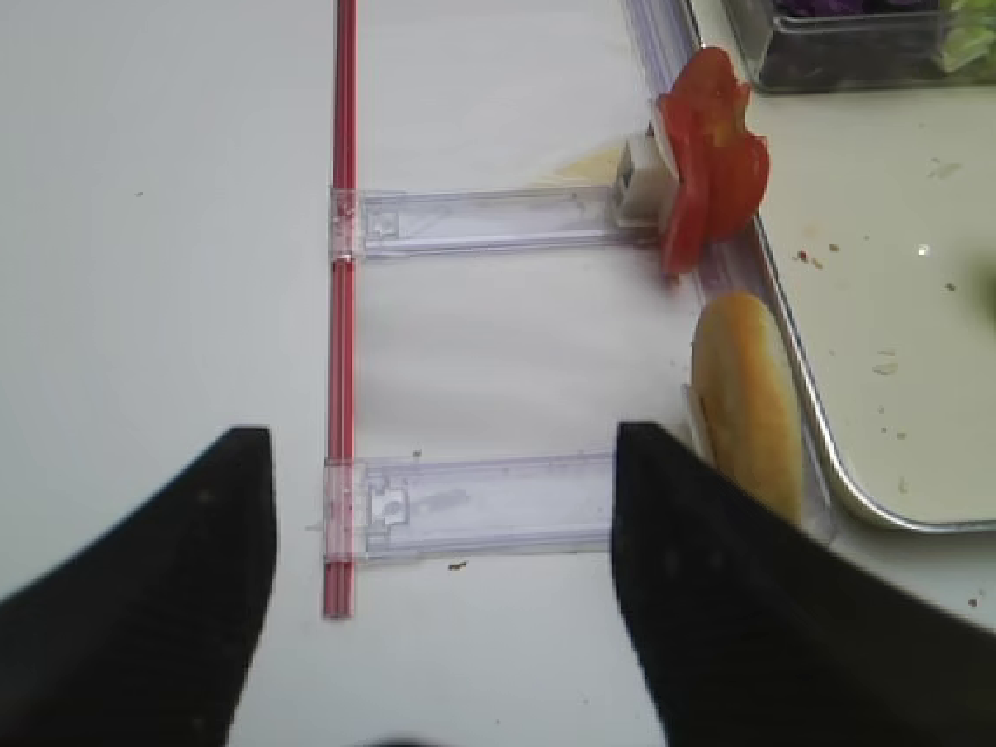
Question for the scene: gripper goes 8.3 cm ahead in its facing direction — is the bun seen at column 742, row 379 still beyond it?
yes
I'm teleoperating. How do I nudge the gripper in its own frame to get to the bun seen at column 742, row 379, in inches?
It's 3.7 in right, 2.0 in down and 5.1 in forward.
